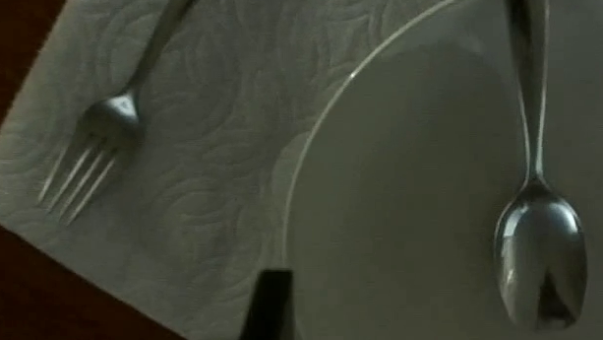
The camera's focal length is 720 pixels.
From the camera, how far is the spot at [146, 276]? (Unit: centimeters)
Looks like 32.4 centimeters.
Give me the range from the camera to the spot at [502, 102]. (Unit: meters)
That's 0.276 meters.
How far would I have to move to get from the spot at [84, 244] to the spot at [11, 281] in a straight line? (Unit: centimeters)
roughly 4.2 centimeters
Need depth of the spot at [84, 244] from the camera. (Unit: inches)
About 12.6 inches.
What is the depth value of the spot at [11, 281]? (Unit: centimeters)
I'd estimate 33.3 centimeters.
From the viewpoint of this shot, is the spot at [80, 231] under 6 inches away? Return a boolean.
false
